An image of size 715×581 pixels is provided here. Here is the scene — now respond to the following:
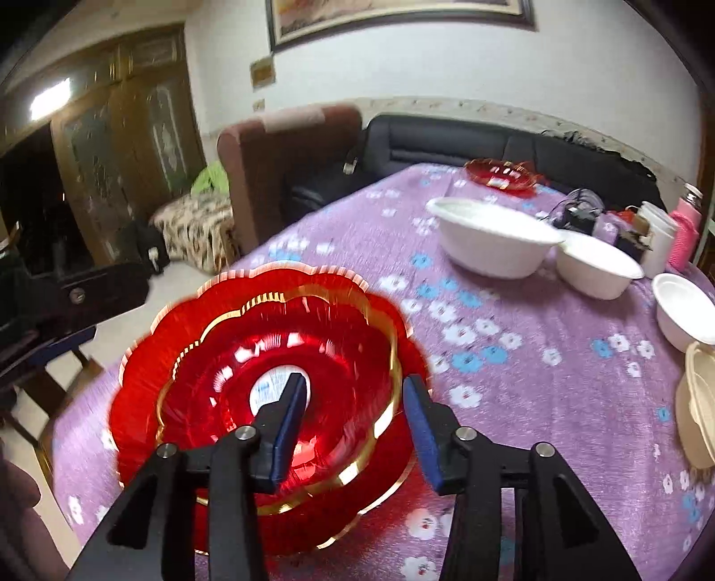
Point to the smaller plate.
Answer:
(215, 389)

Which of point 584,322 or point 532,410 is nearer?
point 532,410

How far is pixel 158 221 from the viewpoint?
1.80m

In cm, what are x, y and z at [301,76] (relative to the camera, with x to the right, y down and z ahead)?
(-39.2, -174.5, 148.7)

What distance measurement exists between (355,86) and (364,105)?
0.511 feet

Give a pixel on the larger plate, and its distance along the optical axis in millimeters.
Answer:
[134,393], 135 millimeters

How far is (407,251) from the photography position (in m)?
0.30

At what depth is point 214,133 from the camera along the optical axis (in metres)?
2.27

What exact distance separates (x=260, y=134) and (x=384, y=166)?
70.3 centimetres

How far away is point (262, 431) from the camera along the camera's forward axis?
0.08 meters

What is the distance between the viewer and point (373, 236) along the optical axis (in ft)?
1.07

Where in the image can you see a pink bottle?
(686, 237)

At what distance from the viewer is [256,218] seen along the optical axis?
48.00 inches

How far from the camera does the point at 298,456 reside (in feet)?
0.46

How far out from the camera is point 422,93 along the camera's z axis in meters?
1.24

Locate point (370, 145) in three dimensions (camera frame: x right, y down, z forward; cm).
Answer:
(9.5, -93.9, 137.4)

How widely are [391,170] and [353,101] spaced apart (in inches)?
27.38

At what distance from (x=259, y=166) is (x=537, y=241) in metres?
1.23

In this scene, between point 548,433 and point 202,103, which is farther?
point 202,103
